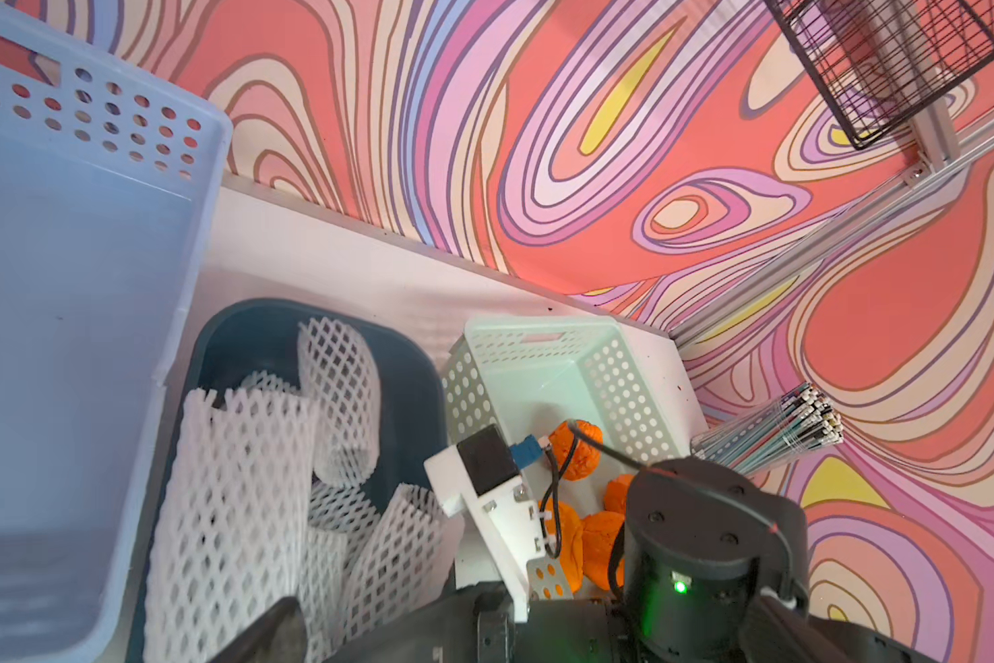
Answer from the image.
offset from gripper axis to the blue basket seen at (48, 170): left: 33.5 cm, up: 6.0 cm
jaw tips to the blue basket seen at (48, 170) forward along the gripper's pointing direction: 27.9 cm
